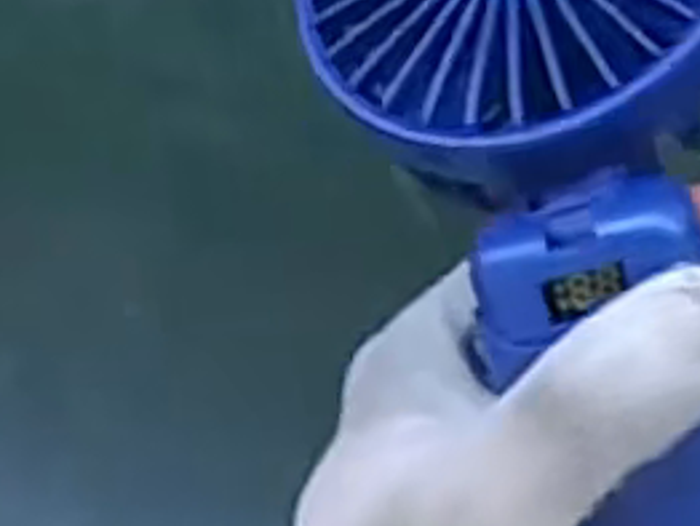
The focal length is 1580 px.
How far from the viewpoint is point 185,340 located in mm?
422

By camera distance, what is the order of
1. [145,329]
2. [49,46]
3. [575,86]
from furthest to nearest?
[49,46] > [145,329] > [575,86]

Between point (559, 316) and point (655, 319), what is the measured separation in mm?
23

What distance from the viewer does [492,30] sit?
0.274 meters

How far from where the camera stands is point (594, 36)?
0.872ft

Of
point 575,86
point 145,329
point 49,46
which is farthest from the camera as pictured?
point 49,46

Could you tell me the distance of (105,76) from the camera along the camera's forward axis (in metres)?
0.473

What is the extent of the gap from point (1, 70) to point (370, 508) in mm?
258

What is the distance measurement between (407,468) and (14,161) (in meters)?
0.230

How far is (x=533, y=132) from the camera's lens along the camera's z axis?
265mm

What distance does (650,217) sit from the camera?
25.8 cm

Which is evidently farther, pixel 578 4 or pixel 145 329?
pixel 145 329

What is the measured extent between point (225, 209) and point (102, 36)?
77 mm

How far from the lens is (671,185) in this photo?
26.4 cm

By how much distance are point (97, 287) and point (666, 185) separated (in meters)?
0.209

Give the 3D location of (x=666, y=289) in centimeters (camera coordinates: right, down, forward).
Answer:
(5.0, 0.4, 24.5)

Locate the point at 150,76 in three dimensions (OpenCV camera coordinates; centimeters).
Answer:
(-5.8, -5.5, 47.0)

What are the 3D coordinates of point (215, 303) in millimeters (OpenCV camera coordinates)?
(-36, 11, 427)

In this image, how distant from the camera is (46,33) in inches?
19.00

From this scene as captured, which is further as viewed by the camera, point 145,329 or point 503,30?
point 145,329

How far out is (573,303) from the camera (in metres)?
0.263

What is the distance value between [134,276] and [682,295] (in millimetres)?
221
